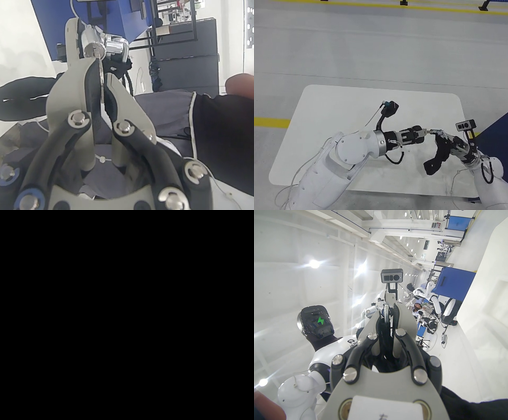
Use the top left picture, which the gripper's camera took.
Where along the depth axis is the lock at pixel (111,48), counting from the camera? roughly 17.0 centimetres
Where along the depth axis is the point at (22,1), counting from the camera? roughly 43.4 centimetres
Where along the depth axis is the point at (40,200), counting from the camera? roughly 6.3 centimetres
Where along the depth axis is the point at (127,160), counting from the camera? roughly 9.4 centimetres
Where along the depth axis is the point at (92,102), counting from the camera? roughly 11.3 centimetres
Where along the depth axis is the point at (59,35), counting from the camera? roughly 67.9 centimetres
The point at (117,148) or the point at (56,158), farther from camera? the point at (117,148)
